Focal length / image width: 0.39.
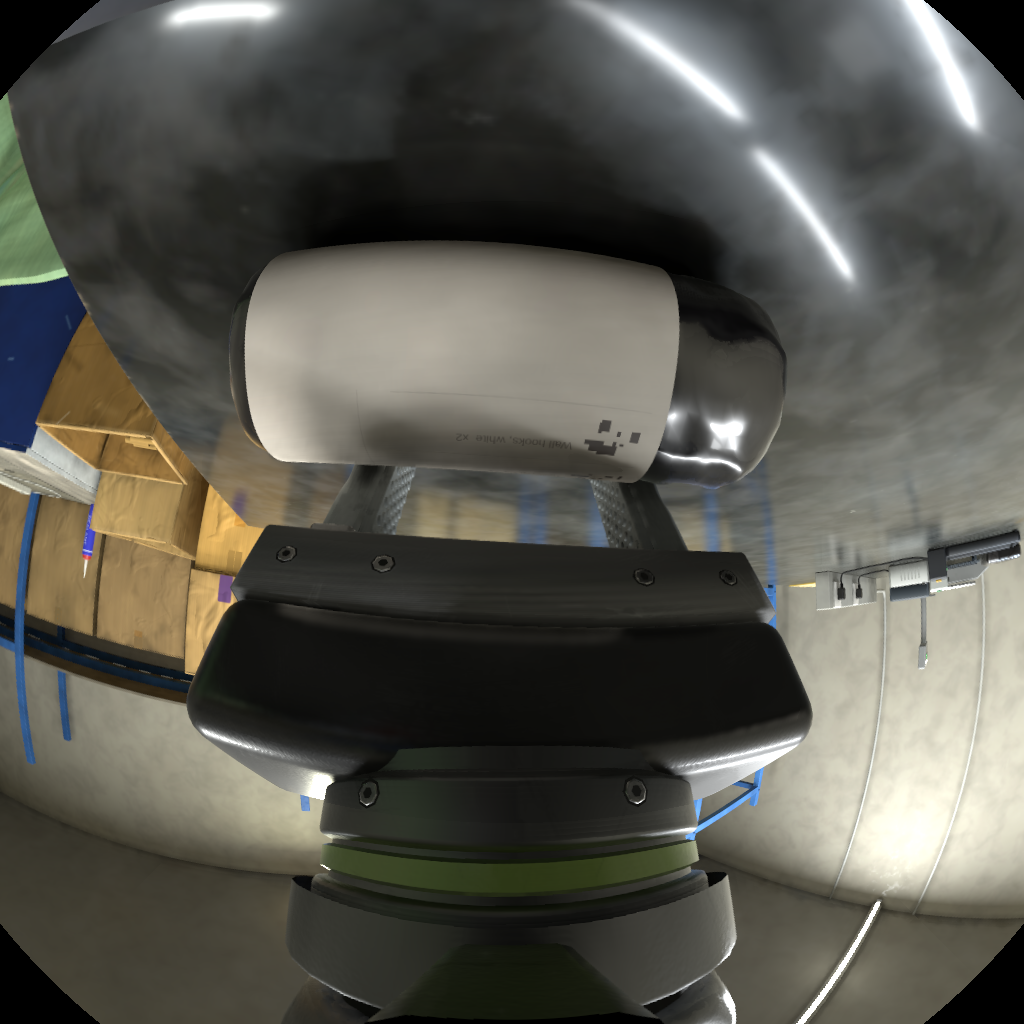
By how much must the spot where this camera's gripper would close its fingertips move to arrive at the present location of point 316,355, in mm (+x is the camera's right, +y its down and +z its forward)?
(-41, -5, -86)

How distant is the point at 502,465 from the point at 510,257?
0.05 meters

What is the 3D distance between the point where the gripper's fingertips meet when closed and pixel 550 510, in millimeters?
254

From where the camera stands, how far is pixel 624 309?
7.5 cm

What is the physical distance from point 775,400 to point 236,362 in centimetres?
13.6

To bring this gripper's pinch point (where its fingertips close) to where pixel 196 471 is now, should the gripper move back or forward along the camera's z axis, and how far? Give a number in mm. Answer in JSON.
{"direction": "forward", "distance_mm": 1002}

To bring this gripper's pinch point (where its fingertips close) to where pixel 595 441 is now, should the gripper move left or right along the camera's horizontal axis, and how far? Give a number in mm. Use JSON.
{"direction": "right", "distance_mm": 22}

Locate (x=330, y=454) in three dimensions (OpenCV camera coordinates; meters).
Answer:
(-0.047, -0.015, 0.094)

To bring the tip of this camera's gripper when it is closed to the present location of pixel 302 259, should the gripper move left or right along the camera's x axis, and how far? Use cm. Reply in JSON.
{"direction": "left", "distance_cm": 4.8}

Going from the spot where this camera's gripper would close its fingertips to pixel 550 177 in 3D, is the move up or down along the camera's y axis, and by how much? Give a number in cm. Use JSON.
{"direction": "up", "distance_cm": 5.8}

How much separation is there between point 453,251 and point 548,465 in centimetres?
5.6

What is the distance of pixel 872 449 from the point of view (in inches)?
7.74

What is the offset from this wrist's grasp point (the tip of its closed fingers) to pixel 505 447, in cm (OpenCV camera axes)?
(0.1, 1.5, -7.1)

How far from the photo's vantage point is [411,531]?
0.57 meters

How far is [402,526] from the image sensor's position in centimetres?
53.5

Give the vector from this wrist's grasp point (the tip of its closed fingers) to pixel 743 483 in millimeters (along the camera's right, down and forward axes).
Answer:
(196, 6, 130)

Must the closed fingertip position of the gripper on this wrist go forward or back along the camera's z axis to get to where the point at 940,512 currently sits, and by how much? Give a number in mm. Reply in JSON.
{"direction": "forward", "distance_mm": 148}

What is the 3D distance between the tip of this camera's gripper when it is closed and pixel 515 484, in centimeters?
17.1

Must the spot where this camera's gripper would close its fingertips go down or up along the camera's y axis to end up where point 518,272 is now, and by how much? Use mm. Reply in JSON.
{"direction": "up", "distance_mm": 22}

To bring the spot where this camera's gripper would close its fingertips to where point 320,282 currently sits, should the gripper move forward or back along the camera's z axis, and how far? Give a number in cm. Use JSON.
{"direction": "back", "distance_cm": 9.0}
